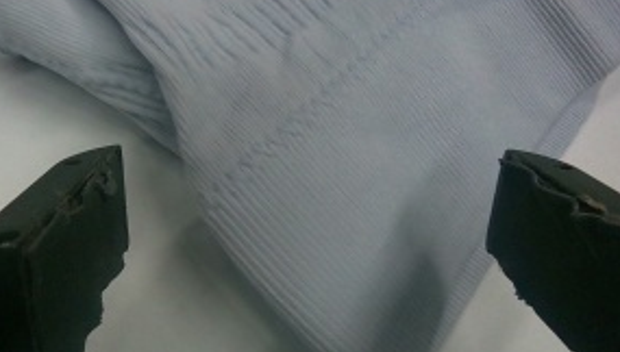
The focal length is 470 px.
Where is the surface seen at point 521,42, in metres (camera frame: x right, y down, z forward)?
(0.064, -0.041, 0.149)

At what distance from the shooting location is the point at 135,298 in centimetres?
11.1

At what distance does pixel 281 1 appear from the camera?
12.1 centimetres

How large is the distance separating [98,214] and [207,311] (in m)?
0.04

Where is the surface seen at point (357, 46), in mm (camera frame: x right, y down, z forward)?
(12, -34, 124)

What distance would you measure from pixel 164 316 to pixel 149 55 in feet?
0.20

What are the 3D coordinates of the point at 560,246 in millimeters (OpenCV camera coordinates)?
(40, 11, 81)

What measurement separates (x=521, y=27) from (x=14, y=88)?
15.2cm

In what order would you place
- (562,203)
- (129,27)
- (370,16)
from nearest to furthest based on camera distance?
(562,203) < (129,27) < (370,16)

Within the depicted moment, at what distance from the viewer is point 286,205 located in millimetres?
102

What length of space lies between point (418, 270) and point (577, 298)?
39 millimetres

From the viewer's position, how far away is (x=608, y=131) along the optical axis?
0.17m

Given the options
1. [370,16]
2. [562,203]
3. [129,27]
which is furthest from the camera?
[370,16]

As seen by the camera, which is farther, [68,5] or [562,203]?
[68,5]

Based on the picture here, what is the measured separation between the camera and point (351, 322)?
0.10 metres

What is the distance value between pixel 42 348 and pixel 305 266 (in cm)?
5.2

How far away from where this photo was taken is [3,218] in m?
0.06

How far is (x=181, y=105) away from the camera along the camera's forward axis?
100mm

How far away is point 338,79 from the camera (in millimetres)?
117

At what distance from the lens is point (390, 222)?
113 mm

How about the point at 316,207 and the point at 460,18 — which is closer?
the point at 316,207

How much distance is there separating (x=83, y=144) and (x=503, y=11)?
0.13 metres

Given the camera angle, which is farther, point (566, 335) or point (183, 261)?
point (183, 261)
